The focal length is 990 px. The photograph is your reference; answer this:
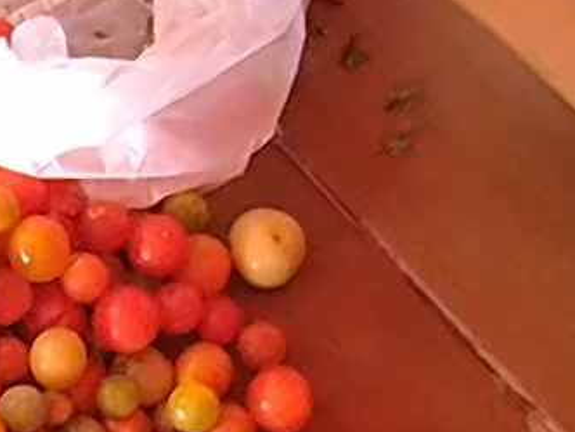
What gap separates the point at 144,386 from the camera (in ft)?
1.047

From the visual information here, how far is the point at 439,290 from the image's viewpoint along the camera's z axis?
14.49 inches

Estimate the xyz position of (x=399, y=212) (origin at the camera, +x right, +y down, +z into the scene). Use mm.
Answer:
(41, -1, 377)

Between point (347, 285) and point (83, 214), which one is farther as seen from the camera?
point (347, 285)

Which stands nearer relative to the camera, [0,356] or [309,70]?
[0,356]

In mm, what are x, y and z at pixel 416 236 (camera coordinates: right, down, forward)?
(47, 7, 374)

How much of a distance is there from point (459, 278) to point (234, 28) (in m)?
0.125

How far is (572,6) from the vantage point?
27.7 centimetres

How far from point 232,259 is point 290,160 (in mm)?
54

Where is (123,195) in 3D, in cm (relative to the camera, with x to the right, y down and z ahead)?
(-5.5, -0.7, 32.7)

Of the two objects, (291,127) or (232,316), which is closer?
(232,316)

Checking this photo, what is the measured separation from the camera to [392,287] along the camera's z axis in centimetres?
36.6

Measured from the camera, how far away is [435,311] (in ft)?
1.199

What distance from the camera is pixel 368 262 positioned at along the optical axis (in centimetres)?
36.8

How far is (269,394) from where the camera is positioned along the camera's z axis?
0.324 metres

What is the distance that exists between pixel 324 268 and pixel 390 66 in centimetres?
8.9

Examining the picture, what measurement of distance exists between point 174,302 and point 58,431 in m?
0.055

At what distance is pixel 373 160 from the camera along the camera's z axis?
0.383 metres

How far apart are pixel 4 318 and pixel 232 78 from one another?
11.2 cm

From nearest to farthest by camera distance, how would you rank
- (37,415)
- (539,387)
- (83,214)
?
(37,415) → (83,214) → (539,387)

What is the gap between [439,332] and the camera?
36.2cm

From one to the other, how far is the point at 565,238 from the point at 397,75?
89mm

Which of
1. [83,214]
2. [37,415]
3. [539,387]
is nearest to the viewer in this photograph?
[37,415]
